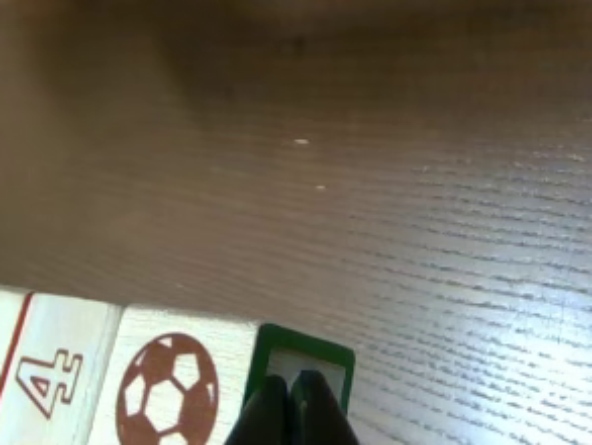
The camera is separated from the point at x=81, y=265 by 13 in.
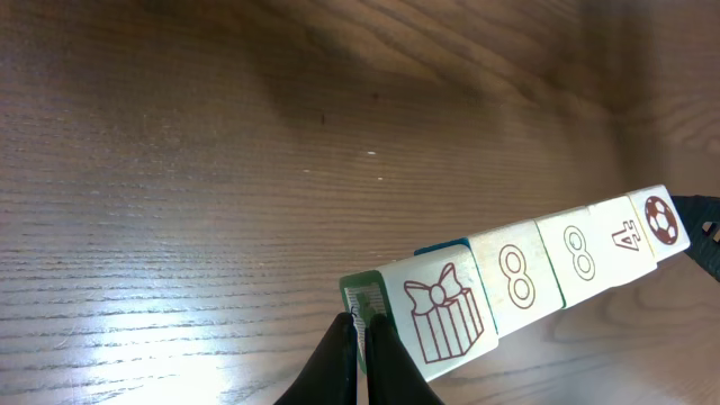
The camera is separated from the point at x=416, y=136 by 10 in.
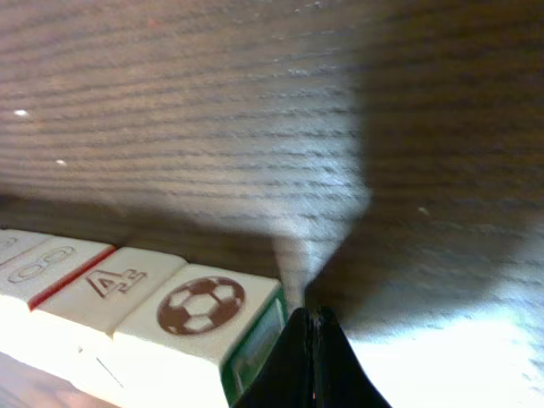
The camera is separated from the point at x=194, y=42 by 3 in.
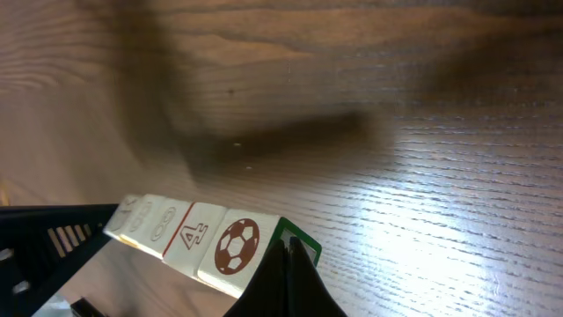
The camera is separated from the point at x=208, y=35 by 7 in.
